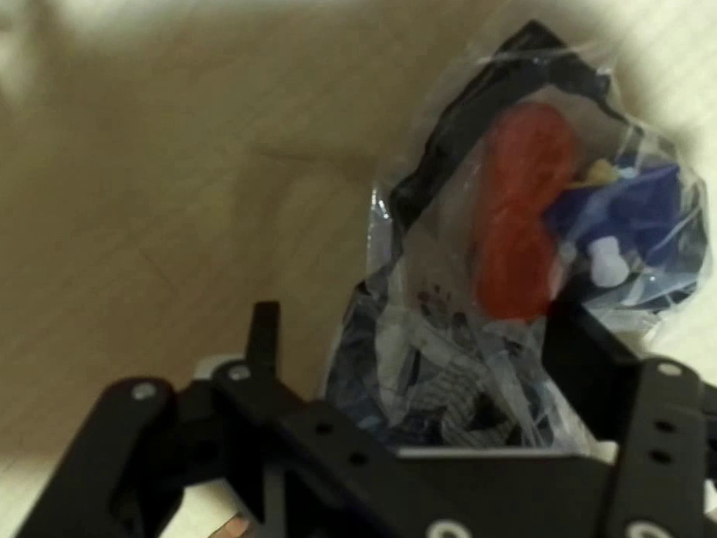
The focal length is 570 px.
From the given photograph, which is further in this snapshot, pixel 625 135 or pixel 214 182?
pixel 214 182

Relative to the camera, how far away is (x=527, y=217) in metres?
0.148

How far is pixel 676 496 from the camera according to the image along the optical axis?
0.079 meters

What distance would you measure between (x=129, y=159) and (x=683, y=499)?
182 mm

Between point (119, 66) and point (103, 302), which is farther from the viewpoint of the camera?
point (103, 302)

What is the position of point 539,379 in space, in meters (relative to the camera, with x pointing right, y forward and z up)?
(0.052, 0.168, -0.032)

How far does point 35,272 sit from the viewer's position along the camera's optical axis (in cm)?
20.9

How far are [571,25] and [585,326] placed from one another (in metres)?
0.094

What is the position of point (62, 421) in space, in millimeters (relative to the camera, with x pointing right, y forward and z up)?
(-128, 234, -66)

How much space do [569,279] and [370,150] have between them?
78 millimetres

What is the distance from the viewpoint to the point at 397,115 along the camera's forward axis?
18.8 cm

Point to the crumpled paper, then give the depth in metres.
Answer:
[514,218], 0.148 metres

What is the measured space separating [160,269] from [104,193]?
0.111ft

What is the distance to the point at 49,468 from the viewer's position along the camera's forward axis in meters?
0.244

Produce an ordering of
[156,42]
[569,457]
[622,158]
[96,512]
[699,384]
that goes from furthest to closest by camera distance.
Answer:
[156,42] > [622,158] > [699,384] > [569,457] > [96,512]

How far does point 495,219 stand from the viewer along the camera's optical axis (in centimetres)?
14.9

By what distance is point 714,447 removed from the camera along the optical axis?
121mm

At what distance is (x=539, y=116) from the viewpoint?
0.147 meters
